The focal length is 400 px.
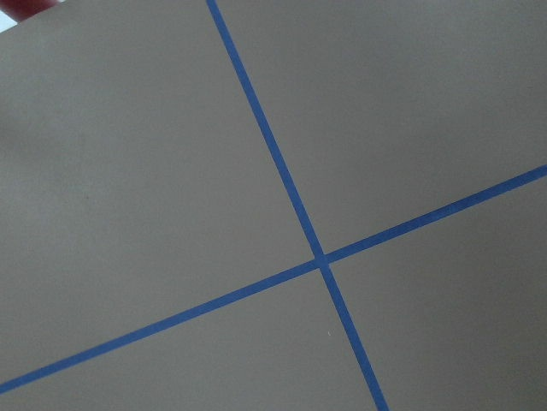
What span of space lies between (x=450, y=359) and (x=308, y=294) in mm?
144

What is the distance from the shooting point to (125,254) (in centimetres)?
42.0

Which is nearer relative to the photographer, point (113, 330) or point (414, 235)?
point (414, 235)

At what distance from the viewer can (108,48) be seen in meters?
0.447

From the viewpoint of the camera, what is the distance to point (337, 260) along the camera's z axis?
1.288 feet

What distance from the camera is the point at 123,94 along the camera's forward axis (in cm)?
43.9

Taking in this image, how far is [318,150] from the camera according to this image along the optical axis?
0.406 meters

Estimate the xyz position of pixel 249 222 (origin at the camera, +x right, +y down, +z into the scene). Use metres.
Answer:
(-0.025, 0.015, 0.407)

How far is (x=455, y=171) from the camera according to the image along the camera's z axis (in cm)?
38.8

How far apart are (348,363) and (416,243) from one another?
133 millimetres

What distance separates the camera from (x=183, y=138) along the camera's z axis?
16.73 inches

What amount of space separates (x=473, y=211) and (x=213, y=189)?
0.258 m

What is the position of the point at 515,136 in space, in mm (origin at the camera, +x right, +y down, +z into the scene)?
(234, -69, 384)

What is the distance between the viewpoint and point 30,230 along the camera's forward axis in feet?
1.429

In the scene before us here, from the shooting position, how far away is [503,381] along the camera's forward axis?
14.32 inches

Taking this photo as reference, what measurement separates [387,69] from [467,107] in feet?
0.285

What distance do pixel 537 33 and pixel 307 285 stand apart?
1.109 ft

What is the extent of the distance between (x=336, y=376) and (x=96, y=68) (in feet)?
1.362

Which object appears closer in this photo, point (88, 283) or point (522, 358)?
point (522, 358)

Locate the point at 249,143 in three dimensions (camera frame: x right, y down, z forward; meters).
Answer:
(-0.026, -0.067, 0.416)

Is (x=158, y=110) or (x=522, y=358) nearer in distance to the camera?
(x=522, y=358)
